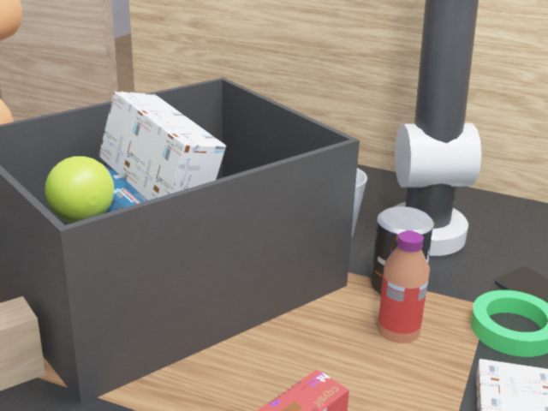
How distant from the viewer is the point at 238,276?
0.91 m

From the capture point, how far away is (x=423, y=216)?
1.01m

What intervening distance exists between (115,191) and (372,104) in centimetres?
58.0

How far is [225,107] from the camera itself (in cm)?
116.5

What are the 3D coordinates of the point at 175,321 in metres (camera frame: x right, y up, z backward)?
(-0.114, -0.134, -0.876)

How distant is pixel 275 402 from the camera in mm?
792

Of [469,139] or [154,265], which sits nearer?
[154,265]

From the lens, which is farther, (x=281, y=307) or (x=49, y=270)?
(x=281, y=307)

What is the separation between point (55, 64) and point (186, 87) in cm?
169.7

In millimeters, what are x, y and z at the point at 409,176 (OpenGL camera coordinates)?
(194, 41, -1083)

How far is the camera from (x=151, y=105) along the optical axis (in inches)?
38.34

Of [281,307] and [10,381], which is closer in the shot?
[10,381]

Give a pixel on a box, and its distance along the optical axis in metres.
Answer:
(157,146), 0.912 metres

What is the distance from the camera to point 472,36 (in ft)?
3.39

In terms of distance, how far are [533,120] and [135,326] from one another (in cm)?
76.6

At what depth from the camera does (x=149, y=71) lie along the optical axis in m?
1.53

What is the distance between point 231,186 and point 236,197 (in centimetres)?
1.8

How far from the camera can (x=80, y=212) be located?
89.2 cm
